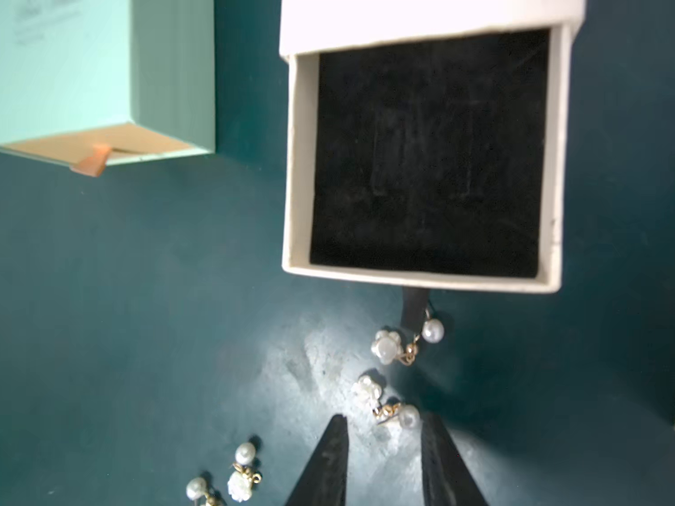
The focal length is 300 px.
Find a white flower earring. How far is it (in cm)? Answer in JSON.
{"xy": [245, 477], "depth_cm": 13.5}
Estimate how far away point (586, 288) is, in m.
0.10
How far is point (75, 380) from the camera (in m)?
0.17
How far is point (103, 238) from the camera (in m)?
0.17
